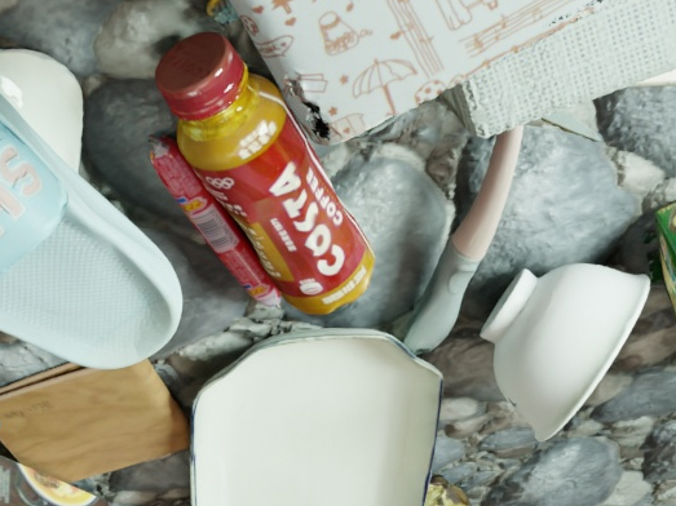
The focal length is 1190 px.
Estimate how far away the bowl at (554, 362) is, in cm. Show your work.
Edges: (647, 275), (537, 441)
Real span ≈ 12.0 cm
Span in pixels = √((647 - 537)² + (441 - 275)²) = 199 px
Distance from the camera = focal length · real span / span in pixels = 1190 · 12.0 / 199 = 71.8 cm
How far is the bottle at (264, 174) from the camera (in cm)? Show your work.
Edges: (182, 39), (342, 307)
Real span ≈ 16.0 cm
Span in pixels = √((342 - 182)² + (307 - 39)²) = 312 px
Distance from the camera = focal length · real span / span in pixels = 1190 · 16.0 / 312 = 61.0 cm
